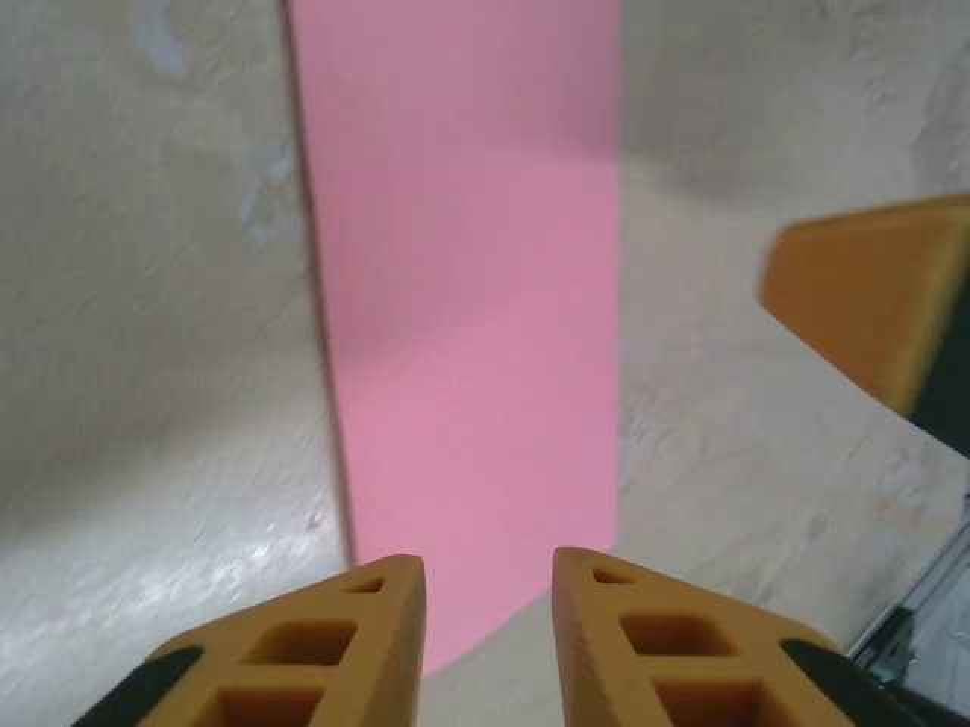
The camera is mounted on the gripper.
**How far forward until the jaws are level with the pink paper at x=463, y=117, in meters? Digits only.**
0.083

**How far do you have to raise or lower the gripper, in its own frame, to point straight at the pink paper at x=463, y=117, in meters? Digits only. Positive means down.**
-0.062

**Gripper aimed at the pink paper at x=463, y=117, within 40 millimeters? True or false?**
false

